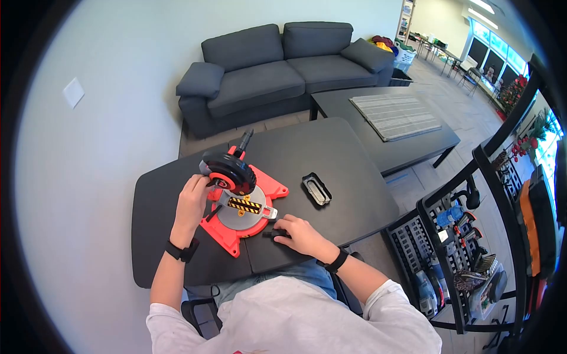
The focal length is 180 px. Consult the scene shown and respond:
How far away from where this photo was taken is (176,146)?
3.877 ft

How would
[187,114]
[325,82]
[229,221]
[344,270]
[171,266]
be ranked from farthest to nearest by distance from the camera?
[325,82] > [187,114] > [229,221] > [344,270] > [171,266]

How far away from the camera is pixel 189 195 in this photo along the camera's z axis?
33.0 centimetres

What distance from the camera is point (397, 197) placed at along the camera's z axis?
119.8 cm

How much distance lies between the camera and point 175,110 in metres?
1.053

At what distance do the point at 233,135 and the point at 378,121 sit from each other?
1098 mm

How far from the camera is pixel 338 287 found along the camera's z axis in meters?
0.547

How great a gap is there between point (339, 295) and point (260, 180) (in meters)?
0.483

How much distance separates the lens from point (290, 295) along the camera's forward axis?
39.4 centimetres

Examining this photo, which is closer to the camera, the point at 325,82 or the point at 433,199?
the point at 433,199

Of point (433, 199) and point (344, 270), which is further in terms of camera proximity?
point (433, 199)

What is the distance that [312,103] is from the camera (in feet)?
3.906

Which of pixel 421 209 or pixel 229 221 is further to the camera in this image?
pixel 421 209

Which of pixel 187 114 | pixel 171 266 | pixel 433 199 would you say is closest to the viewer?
pixel 171 266

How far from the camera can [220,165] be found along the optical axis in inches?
14.08

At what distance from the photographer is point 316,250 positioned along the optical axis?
387mm

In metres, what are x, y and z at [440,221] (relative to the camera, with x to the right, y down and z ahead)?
(0.686, 0.191, 0.617)

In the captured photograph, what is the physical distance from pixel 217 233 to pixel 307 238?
0.799ft

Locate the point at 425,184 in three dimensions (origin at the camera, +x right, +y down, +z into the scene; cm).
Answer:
(113.4, 3.2, 125.0)

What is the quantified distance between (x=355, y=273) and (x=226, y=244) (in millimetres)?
334

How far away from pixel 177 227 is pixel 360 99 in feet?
4.210

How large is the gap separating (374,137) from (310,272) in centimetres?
83.1

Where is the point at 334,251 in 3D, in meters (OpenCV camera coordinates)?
(0.096, 0.161, 0.381)
